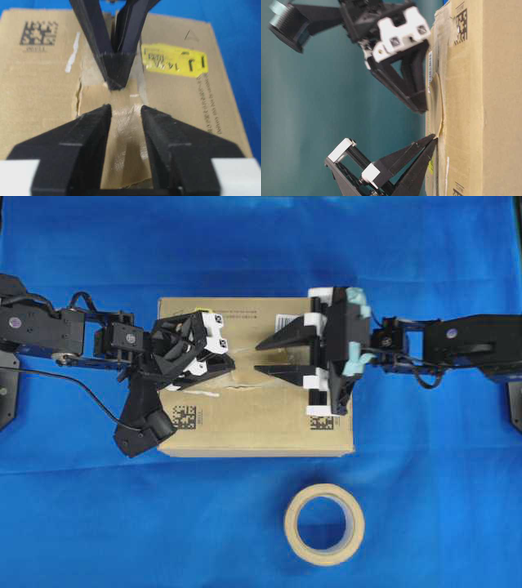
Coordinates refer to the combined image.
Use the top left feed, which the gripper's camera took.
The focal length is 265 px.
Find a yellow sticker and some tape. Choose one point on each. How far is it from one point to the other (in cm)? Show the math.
Yellow sticker: pixel (174, 60), depth ≈ 23.2 cm
Tape: pixel (124, 122), depth ≈ 18.8 cm
Gap in the image plane ≈ 6.7 cm
Depth gap = 23.2 − 18.8 = 4.4 cm
Distance = √(gap in the image plane² + depth gap²) = √(6.7² + 4.4²) = 8.0 cm
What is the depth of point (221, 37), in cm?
41.7
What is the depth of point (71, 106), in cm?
19.3
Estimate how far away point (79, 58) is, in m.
0.219
